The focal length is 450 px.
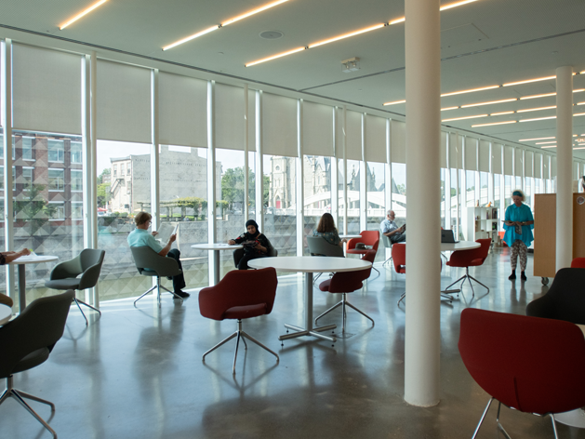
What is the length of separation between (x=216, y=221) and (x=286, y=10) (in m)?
4.27

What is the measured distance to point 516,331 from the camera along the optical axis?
86.9 inches

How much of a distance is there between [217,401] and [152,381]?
2.37ft

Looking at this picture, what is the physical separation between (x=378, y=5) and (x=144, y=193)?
15.3 ft

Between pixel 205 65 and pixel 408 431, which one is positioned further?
pixel 205 65

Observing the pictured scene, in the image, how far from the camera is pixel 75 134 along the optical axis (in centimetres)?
673

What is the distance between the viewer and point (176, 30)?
578 centimetres

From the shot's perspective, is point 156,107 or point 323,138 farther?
point 323,138

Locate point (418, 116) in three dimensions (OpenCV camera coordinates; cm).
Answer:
(90, -74, 323)

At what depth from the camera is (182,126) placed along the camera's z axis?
8001 millimetres

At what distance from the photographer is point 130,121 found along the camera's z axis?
24.0 feet

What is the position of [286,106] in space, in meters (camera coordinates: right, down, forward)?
(-0.12, -2.47, 9.83)

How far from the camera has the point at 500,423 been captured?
9.81 feet

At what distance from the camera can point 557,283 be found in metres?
3.68

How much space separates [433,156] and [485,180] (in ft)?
47.4

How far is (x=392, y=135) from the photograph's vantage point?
12.5m

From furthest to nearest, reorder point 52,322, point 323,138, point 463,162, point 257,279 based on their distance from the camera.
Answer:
point 463,162 → point 323,138 → point 257,279 → point 52,322

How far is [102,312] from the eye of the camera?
20.8 ft

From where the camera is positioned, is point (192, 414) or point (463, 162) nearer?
point (192, 414)

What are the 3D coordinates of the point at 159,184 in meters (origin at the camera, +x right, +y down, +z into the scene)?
(-2.27, -0.60, 7.65)

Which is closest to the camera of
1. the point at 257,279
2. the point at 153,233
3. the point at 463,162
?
the point at 257,279

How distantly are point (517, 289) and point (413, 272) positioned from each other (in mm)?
5353

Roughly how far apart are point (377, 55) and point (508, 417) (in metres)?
5.39
